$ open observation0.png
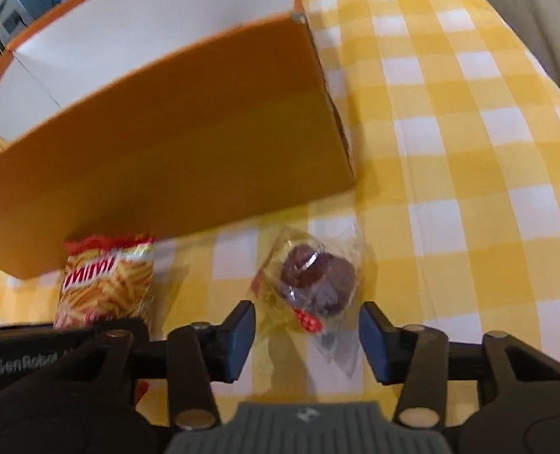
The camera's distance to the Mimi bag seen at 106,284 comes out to 18.2 cm.
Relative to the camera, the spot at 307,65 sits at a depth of 13.6 cm.
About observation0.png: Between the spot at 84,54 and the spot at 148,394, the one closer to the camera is the spot at 148,394.
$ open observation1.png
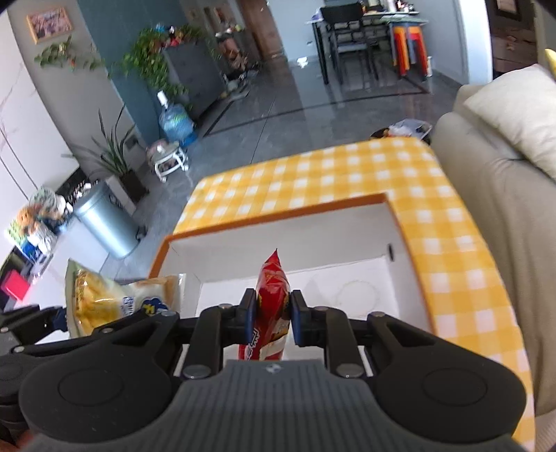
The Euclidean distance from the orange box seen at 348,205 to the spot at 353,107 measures 186.5 cm.
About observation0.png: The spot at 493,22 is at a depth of 24.2 cm.
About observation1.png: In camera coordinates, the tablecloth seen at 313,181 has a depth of 52.0 cm.
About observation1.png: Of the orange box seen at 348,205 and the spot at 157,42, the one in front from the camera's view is the orange box seen at 348,205.
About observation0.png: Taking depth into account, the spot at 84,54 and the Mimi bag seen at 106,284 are 26.8 cm apart.
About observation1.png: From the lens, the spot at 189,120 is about 218.1 cm away.
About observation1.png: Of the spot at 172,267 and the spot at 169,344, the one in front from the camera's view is the spot at 169,344.
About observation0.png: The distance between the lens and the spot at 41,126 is 14.3 cm.
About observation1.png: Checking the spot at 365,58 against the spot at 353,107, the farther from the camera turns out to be the spot at 365,58.
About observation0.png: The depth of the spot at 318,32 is 29.2 cm.
